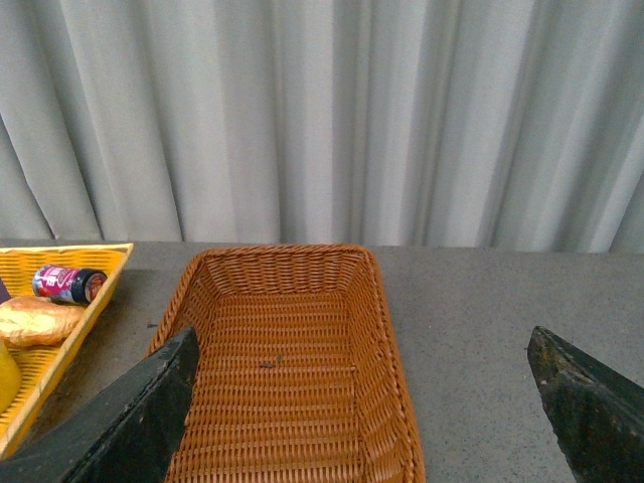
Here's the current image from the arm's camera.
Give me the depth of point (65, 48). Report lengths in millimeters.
549 mm

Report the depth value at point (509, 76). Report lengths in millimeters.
553 mm

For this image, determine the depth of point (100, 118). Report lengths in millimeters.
565 mm

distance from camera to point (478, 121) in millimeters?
603 mm

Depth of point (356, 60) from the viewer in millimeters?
575 mm

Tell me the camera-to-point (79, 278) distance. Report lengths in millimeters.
513 mm

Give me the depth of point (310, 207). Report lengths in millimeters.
678 mm

